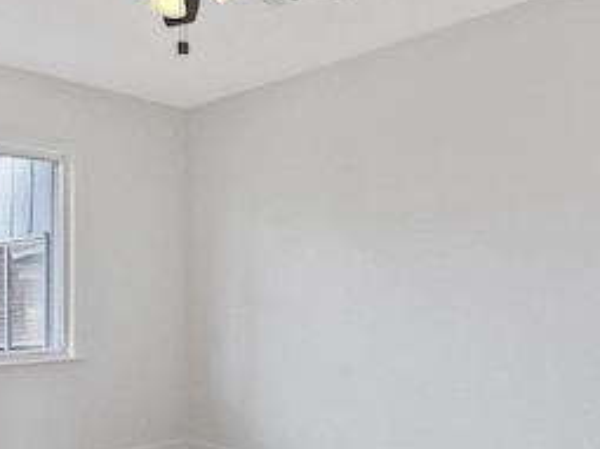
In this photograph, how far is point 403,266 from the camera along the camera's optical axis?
3.77 metres

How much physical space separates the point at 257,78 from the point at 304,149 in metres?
0.54

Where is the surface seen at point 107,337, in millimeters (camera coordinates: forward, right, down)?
(4385, -1276, 748)

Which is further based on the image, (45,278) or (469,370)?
(45,278)

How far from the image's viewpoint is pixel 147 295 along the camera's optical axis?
465cm

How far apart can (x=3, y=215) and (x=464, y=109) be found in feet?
8.98

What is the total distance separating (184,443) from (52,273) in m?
1.55

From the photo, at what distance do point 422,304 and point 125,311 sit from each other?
6.55ft

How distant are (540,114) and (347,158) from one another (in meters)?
1.09

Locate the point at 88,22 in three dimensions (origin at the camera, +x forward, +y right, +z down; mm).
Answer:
(3412, -1047, -974)

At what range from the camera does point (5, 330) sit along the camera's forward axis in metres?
4.02

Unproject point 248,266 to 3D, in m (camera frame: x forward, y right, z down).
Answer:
(4.53, -0.36, 0.29)

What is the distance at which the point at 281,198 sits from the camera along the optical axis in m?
4.39

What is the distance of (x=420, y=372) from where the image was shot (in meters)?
3.64

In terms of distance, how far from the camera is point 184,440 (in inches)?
188

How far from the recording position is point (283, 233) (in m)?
4.36

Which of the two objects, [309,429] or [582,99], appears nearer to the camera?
[582,99]

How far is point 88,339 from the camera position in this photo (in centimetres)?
427

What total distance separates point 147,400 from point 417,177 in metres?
2.34

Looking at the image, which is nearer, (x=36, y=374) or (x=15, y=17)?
(x=15, y=17)

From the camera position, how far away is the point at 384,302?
12.5 feet
